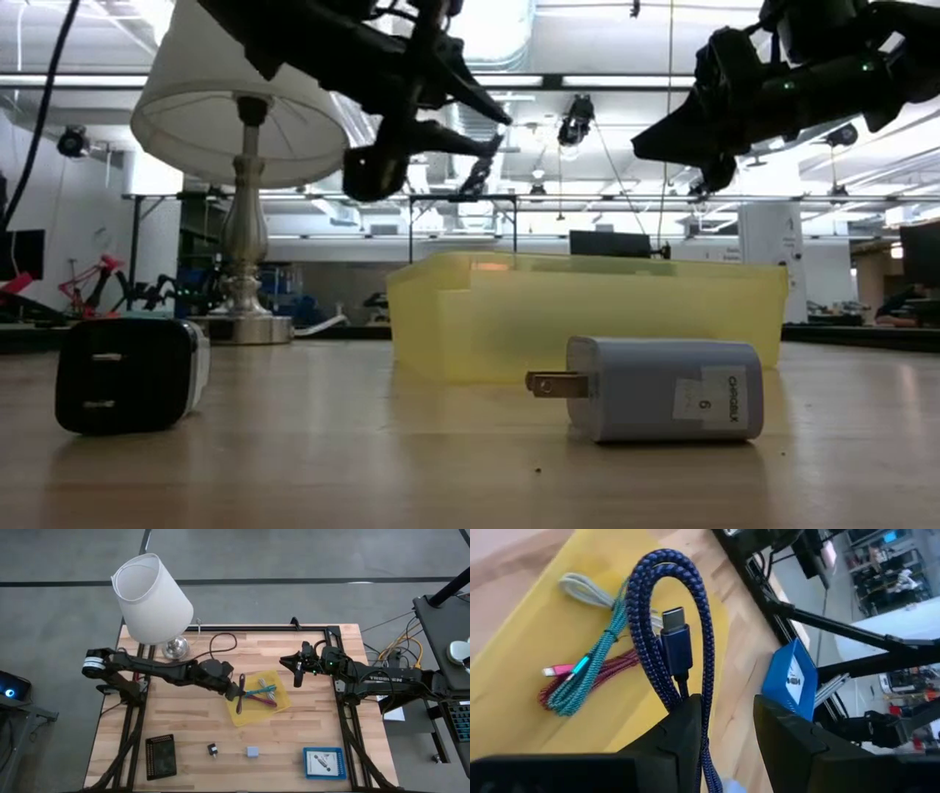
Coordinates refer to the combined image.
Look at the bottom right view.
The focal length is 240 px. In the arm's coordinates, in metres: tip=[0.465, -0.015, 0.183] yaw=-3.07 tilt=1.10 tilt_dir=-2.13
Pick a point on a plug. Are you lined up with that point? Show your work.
Plug: at (677, 650)
Where the gripper would land if lowered vertically: (574, 740)
Offset right in the picture ≈ -0.036 m, ignoring height (the point only appears right of the landing spot because of the viewpoint)
Offset up in the picture ≈ 0.012 m
Picture right, in the arm's axes = (cos(yaw), sin(yaw)) = (cos(-3.07), sin(-3.07)) = (-0.997, -0.072)
Picture up, in the arm's axes = (-sin(yaw), cos(yaw)) = (0.072, -0.997)
Move = offset right · picture right + offset up · picture up = -0.036 · (-0.997, -0.072) + 0.012 · (0.072, -0.997) = (0.037, -0.009) m
Target = tip + move = (0.465, -0.015) + (0.037, -0.009) = (0.502, -0.024) m
Distance to move = √(0.037² + (-0.009)²) = 0.038 m
Lined up (within 0.02 m)? 0.038 ≥ 0.02, so no
